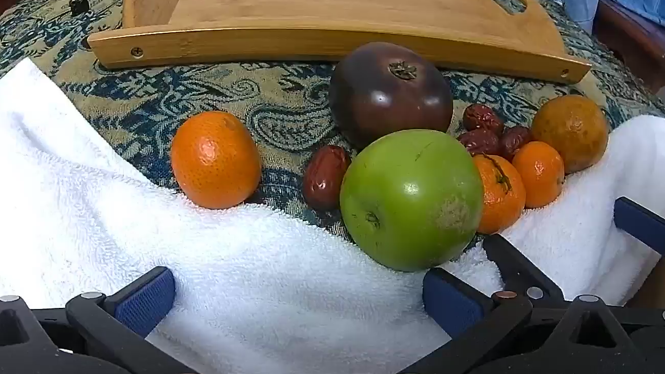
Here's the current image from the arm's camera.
1. If every pixel's y were replaced by height minus y, which side would the white terry towel @ (x=19, y=200) land on, left or right?
Left.
2. For the part of the white terry towel @ (x=19, y=200) to be kept by the crop, which half of the frame should be trimmed off, left or right?
Right.
